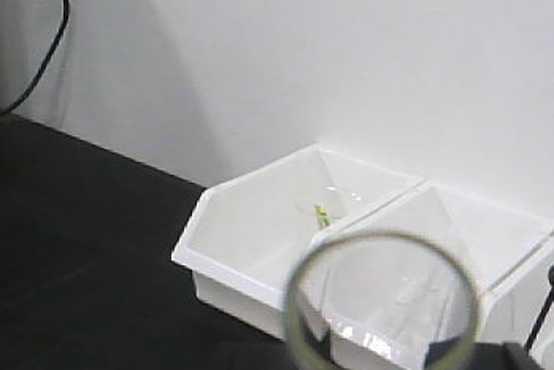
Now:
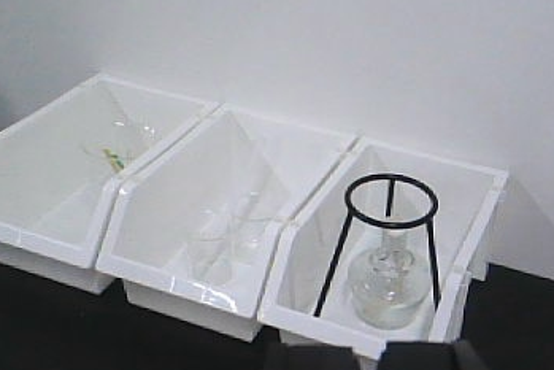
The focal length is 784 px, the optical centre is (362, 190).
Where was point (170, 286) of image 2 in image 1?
[366, 342]
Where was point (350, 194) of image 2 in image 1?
[553, 272]
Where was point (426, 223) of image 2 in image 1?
out of view
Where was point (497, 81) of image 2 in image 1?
out of view
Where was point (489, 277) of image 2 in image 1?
out of view
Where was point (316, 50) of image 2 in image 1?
[529, 132]
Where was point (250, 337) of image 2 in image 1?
out of view
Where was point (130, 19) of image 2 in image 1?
[353, 94]
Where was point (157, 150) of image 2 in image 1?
[364, 212]
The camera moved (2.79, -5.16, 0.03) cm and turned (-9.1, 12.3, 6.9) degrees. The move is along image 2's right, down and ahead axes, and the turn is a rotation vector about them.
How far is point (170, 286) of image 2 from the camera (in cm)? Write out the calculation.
Match in image 1: (366, 342)
Lens distortion: small
Corrected for the turn = (366, 342) rotated by (9.1, -12.3, -6.9) degrees = (208, 226)
Shift in y = 226 - 286 = -60 px
Pixels from centre = 226 - 190 = 36 px
Depth = (focal length * move down - pixels from centre * move ahead) / shift = (784 * (-5.16) - 36 * 0.03) / (-60) = (-4045.44 - 1.08) / (-60) = -4046.52 / (-60) = 67.4 cm
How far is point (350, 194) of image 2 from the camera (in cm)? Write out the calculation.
Match in image 1: (553, 272)
Lens distortion: small
Corrected for the turn = (553, 272) rotated by (9.1, -12.3, -6.9) degrees = (382, 134)
Shift in y = 134 - 194 = -60 px
Pixels from centre = 134 - 190 = -56 px
Depth = (focal length * move down - pixels from centre * move ahead) / shift = (784 * (-5.16) - (-56) * 0.03) / (-60) = (-4045.44 - (-1.68)) / (-60) = -4043.76 / (-60) = 67.4 cm
